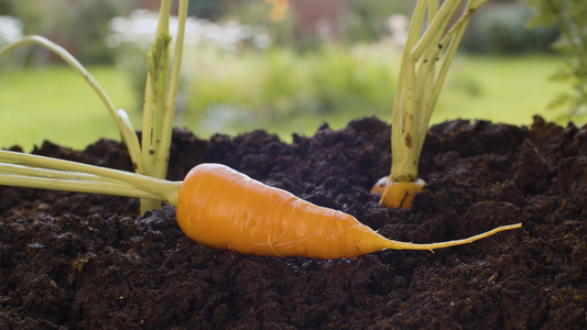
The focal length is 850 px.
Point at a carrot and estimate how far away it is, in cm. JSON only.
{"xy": [275, 220], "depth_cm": 49.9}
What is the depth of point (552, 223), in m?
0.509
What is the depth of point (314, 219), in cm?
49.7
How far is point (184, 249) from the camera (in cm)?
50.5
